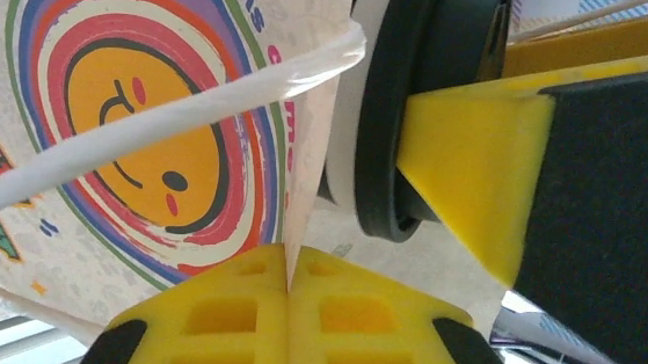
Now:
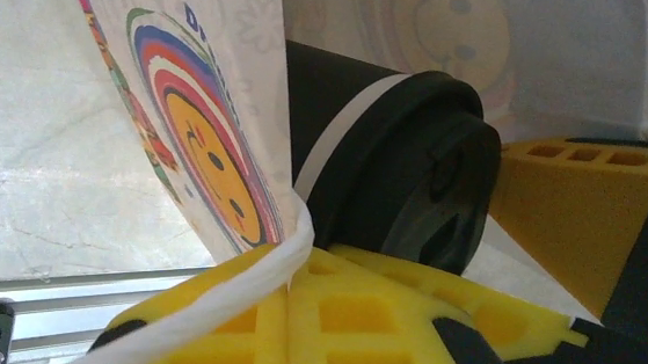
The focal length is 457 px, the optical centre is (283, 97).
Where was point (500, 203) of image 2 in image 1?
moved
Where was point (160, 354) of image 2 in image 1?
on the gripper
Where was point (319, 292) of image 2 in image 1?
on the gripper
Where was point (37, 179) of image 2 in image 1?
out of view
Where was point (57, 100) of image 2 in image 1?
out of view
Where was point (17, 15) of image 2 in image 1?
out of view
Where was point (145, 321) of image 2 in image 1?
on the gripper
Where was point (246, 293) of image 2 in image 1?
on the gripper
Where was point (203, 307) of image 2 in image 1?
on the gripper
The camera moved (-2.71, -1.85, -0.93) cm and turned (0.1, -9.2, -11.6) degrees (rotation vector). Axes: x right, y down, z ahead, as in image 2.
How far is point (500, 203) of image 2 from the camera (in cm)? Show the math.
Same point in image 1: it moved, so can't triangulate
Depth ≈ 16.5 cm
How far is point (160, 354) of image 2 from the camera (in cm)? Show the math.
Same point in image 1: it moves with the camera, so can't triangulate
Depth ≈ 5.7 cm
